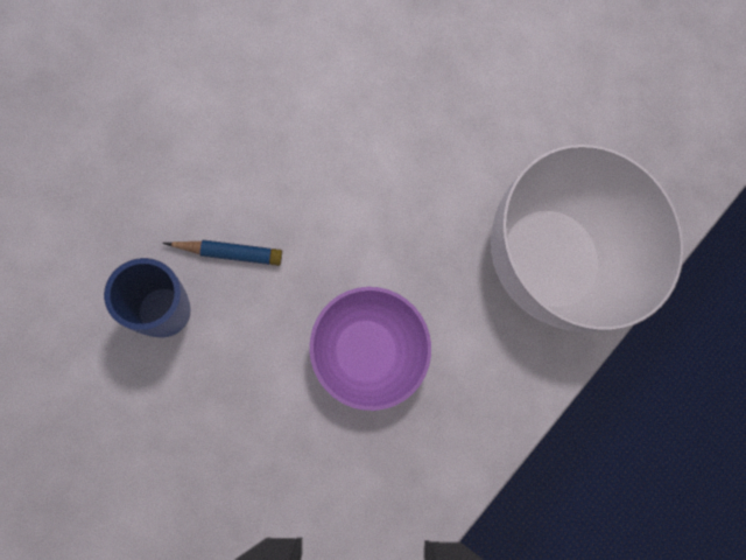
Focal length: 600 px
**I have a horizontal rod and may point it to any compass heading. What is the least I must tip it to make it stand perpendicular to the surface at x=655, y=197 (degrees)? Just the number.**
2

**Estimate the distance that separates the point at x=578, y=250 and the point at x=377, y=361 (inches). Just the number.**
8.1

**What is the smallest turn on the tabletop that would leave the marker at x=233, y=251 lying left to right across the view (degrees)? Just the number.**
5

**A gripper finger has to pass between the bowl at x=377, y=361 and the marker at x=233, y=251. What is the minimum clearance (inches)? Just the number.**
2.2

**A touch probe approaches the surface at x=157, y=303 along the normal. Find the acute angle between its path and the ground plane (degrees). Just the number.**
90

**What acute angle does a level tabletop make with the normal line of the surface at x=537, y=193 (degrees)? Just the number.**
34

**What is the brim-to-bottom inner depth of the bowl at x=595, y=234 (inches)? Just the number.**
2.9

